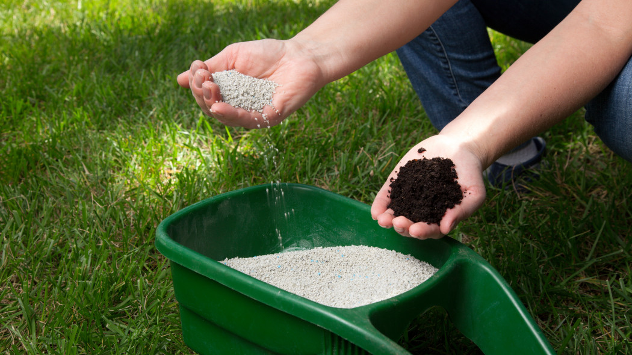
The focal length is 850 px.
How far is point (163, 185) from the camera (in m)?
1.15
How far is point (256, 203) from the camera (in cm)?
99.7
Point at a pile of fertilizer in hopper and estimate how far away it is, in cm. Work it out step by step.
Location: (337, 274)
Endpoints: (224, 263), (430, 276)
Size in the image = √((430 − 224)² + (276 − 263)²) = 206 px
Actual size ≈ 22.5 cm
Distance = focal length × actual size ÷ size in the image = 850 × 22.5 ÷ 206 = 92.8 cm
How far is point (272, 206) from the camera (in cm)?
100.8
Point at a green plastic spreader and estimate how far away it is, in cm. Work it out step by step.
Location: (301, 319)
Endpoints: (159, 250), (531, 319)
Size in the image = √((531 − 159)² + (319 − 250)²) = 378 px
Actual size ≈ 37.8 cm
Distance = focal length × actual size ÷ size in the image = 850 × 37.8 ÷ 378 = 85.0 cm
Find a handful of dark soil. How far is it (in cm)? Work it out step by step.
Location: (425, 189)
Endpoints: (390, 207), (455, 174)
Size in the image = √((455 − 390)² + (207 − 174)²) = 73 px
Actual size ≈ 7.5 cm
Distance = focal length × actual size ÷ size in the image = 850 × 7.5 ÷ 73 = 87.3 cm
